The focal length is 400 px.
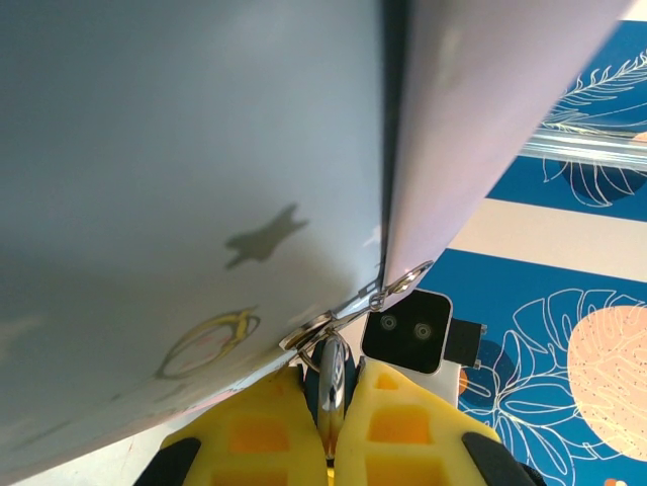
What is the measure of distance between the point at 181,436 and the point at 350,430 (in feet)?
0.09

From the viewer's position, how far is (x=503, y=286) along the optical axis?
0.71 metres

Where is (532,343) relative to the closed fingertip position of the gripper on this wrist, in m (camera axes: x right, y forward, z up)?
(0.355, 0.583, -0.139)

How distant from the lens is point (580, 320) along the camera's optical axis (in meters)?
0.68

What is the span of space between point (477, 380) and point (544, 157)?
1.440 ft

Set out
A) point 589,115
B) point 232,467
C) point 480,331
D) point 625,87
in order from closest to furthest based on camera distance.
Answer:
point 232,467
point 480,331
point 625,87
point 589,115

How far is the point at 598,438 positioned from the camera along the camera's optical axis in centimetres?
62.6

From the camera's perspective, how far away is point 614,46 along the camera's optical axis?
21.17 inches

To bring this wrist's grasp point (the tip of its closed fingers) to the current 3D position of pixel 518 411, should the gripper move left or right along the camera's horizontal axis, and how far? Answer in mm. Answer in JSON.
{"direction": "right", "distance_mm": 319}

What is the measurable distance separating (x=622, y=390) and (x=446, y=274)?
0.33m

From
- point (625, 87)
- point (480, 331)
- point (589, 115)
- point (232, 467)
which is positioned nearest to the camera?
point (232, 467)

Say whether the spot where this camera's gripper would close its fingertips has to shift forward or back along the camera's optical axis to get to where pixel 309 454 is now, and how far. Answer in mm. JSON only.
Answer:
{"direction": "back", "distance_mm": 35}

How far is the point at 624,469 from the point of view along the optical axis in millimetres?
611

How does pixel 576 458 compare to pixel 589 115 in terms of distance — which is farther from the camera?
pixel 589 115

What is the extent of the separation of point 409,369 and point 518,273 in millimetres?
591

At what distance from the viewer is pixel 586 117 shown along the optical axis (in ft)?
2.25

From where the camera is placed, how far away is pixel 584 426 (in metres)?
0.63

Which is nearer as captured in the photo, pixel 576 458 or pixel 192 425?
pixel 192 425

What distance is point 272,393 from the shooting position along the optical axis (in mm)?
78

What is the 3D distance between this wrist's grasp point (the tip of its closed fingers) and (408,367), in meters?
0.12

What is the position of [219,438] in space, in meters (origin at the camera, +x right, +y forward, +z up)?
(-0.017, 0.063, -0.031)

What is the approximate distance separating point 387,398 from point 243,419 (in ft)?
0.09

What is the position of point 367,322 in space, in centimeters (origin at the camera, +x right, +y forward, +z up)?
(2.3, 21.6, -4.3)

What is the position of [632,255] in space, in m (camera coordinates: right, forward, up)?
(0.546, 0.696, -0.023)

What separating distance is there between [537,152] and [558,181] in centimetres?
6.9

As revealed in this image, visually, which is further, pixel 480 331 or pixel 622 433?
pixel 622 433

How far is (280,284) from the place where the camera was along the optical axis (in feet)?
0.20
